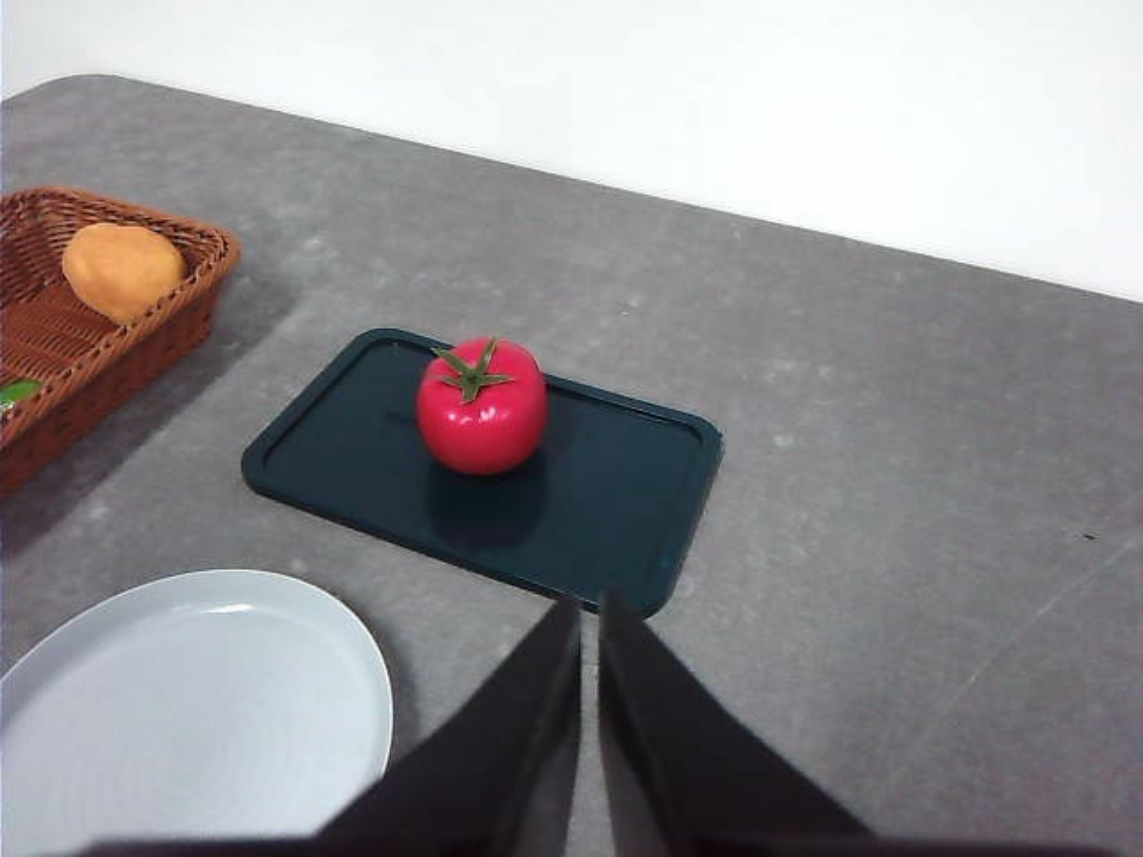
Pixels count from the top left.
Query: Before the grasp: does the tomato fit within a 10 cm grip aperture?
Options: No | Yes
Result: Yes
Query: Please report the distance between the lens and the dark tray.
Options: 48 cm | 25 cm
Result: 48 cm
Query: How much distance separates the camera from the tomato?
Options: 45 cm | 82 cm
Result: 45 cm
